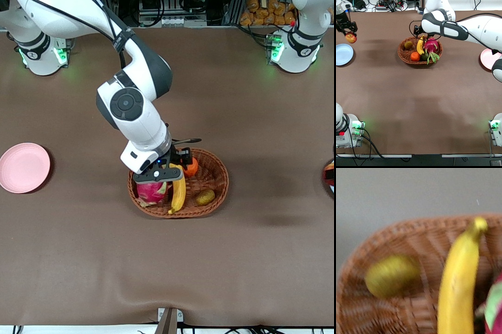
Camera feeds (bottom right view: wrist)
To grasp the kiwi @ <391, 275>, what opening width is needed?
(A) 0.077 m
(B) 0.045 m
B
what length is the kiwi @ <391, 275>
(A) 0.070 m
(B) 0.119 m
A
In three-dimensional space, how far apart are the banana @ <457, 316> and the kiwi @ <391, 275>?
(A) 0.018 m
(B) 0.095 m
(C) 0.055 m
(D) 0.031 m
B
